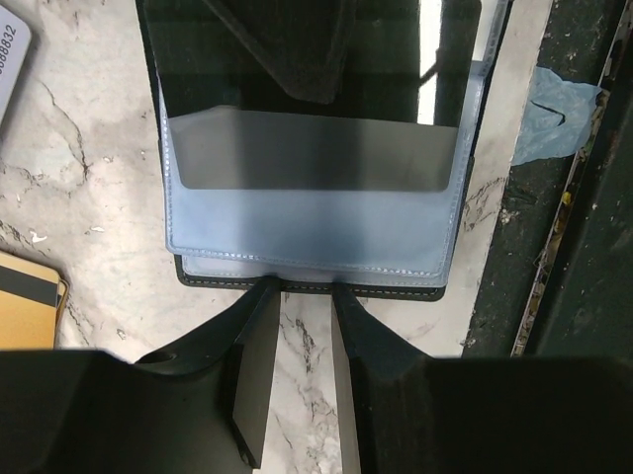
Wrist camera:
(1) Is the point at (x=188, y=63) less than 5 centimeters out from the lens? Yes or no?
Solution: no
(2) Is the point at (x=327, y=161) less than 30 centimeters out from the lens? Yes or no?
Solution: yes
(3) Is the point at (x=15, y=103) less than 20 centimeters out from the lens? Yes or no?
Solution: yes
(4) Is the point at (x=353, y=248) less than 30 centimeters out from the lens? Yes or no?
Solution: yes
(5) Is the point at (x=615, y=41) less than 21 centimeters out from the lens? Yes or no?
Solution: yes
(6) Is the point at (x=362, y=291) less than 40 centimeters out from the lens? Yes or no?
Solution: yes
